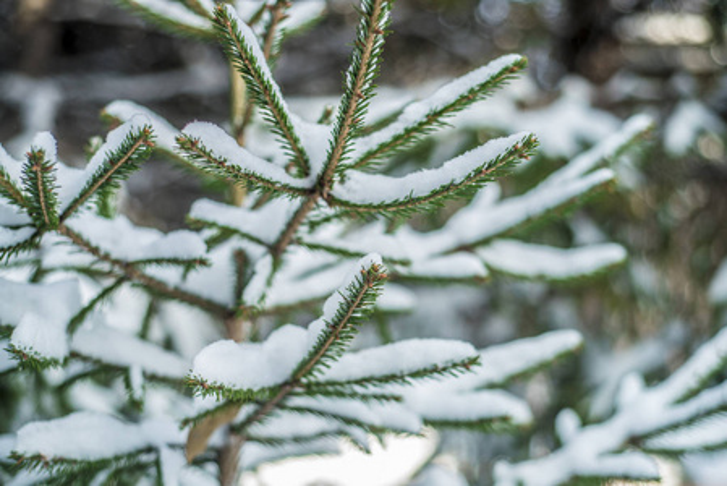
| the conifer branch @ [434, 191] range from camera (centimetres) | 39.8 |
| sensor-to-spot at pixel [423, 415] distance (centimetres) | 51.1 |
| the spot at pixel [259, 362] camera distance (centimetres) | 42.9 |
| the spot at pixel [395, 352] depth from viewpoint (centimetres) | 43.9 |
| straight-line distance the spot at pixel [423, 415] to the conifer branch @ [434, 191] (centimetres) | 16.0 |
